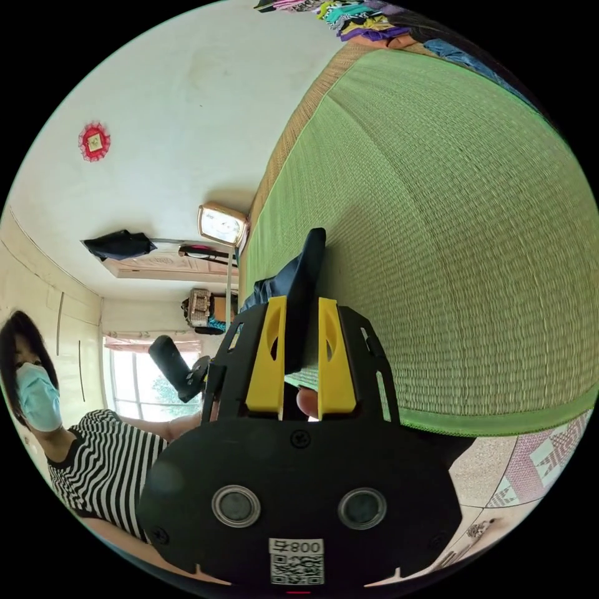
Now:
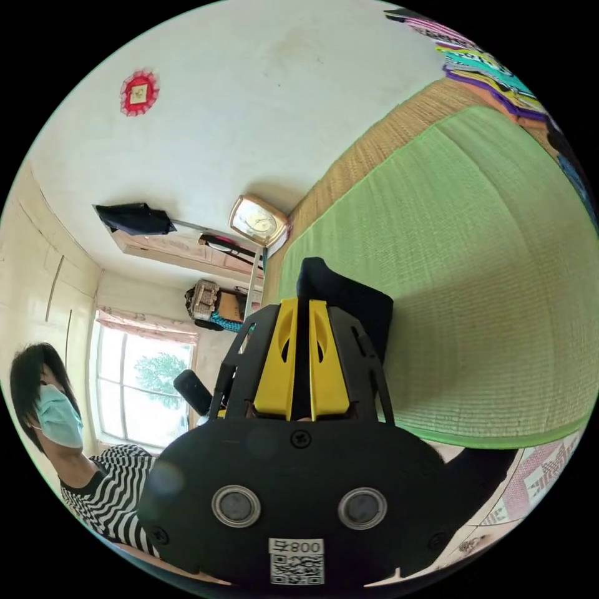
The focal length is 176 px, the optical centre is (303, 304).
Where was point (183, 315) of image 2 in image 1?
[183, 325]
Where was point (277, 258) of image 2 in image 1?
[244, 254]
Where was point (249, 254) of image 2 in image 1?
[225, 256]
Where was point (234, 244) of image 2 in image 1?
[210, 249]
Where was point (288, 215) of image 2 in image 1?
[246, 213]
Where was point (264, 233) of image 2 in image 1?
[230, 234]
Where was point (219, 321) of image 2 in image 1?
[216, 324]
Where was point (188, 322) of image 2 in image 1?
[190, 331]
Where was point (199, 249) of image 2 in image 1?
[183, 260]
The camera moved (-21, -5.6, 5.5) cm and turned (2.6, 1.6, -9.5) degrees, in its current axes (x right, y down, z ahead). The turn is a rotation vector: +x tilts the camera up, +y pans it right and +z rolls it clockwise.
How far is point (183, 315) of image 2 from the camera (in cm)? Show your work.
Same point in image 1: (183, 325)
Lens distortion: too large to triangulate
Estimated depth: about 261.5 cm
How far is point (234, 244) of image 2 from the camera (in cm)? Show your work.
Same point in image 1: (210, 249)
Lens distortion: too large to triangulate
Estimated depth: about 137.0 cm
